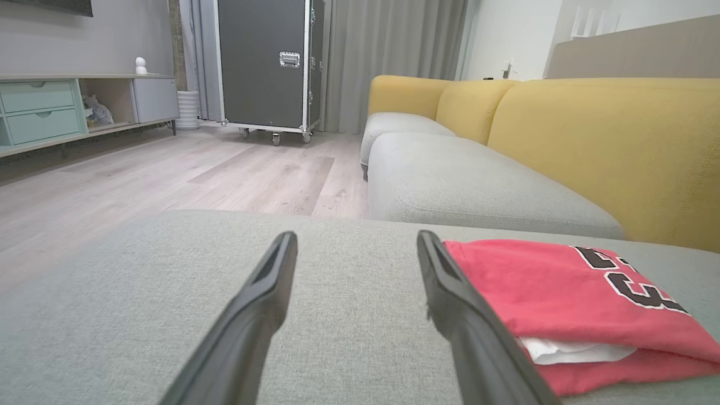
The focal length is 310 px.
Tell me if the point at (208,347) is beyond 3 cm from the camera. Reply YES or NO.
YES
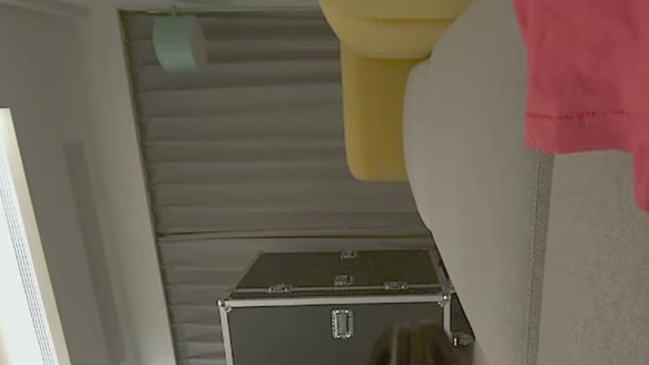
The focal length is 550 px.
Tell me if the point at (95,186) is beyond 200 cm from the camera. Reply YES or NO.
YES
